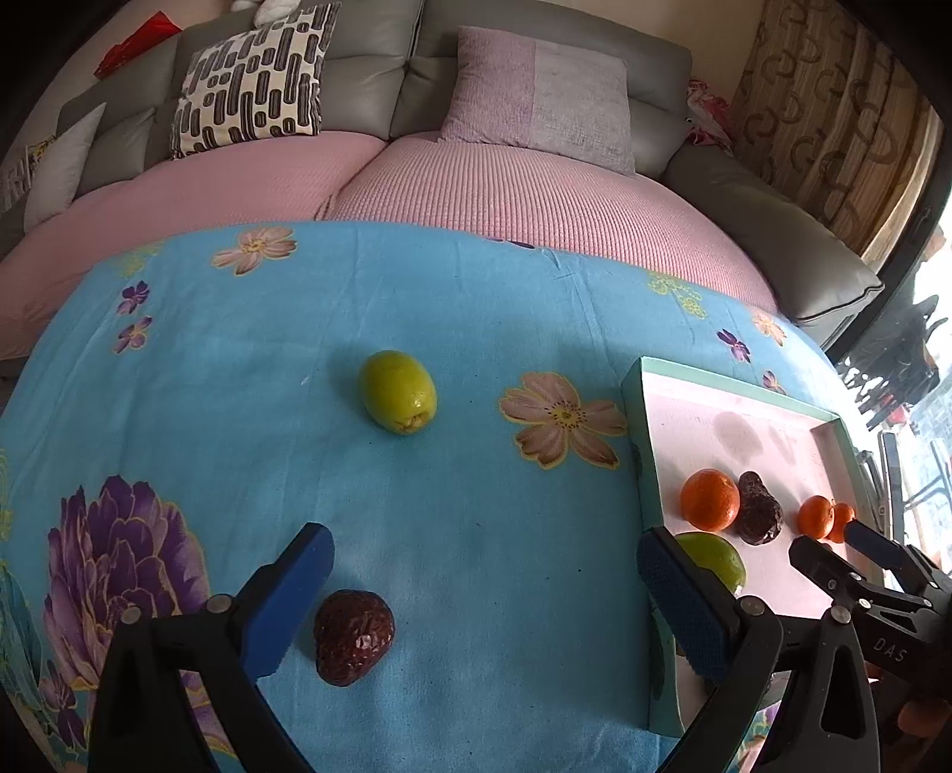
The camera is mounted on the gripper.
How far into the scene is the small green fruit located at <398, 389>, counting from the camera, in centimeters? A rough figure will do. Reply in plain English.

In this image, the depth of the small green fruit located at <398, 389> is roughly 18 centimeters.

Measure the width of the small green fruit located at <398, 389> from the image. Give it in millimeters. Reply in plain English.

The span of the small green fruit located at <398, 389> from edge to edge is 38 millimeters.

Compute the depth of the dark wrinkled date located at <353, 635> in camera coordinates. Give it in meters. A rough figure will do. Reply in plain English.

The dark wrinkled date located at <353, 635> sits 0.11 meters from the camera.

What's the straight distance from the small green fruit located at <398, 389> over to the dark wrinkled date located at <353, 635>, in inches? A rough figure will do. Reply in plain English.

The Euclidean distance from the small green fruit located at <398, 389> to the dark wrinkled date located at <353, 635> measures 5 inches.

